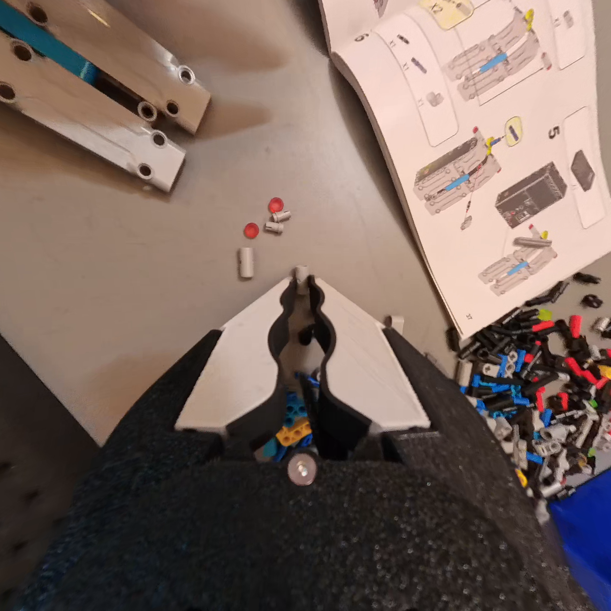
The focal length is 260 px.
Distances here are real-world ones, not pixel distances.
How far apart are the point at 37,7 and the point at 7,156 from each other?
66 mm

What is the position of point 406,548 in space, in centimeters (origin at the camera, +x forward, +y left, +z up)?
(4.2, -1.6, -3.9)

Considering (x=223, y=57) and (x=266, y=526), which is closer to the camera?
(x=266, y=526)

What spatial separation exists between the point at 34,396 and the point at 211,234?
13.2 centimetres

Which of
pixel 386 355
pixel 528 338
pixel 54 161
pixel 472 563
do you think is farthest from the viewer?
pixel 528 338

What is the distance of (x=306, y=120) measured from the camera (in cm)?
14.1

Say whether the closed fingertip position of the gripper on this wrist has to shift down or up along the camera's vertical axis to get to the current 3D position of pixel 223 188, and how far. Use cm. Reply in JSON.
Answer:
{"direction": "up", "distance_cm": 4.9}

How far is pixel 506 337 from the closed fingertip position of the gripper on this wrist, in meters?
0.143

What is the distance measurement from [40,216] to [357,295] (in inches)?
6.97

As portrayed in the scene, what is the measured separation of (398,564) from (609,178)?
0.255 m

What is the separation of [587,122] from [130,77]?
24.7cm

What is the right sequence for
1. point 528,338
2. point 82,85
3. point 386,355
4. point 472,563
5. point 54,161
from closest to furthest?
point 472,563
point 386,355
point 82,85
point 54,161
point 528,338

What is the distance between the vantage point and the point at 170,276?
146mm

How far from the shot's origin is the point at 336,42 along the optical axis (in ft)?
0.431

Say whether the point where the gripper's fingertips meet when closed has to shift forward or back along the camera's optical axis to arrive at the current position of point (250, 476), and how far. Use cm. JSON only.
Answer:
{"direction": "back", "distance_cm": 10.2}

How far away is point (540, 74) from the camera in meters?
0.139

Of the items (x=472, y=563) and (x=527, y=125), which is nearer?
(x=472, y=563)

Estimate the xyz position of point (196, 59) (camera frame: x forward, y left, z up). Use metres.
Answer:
(0.129, 0.055, 0.124)

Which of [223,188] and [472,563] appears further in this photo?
[223,188]

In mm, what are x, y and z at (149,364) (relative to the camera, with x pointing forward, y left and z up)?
(153, 93, -35)

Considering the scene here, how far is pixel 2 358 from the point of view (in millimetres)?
136

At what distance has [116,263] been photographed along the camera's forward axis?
0.141 metres

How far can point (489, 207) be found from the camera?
0.156 metres

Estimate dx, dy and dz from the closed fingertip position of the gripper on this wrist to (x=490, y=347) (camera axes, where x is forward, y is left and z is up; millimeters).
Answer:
(23, -127, -44)

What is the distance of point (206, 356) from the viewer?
0.271 ft

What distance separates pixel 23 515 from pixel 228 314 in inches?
5.96

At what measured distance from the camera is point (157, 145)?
0.123 metres
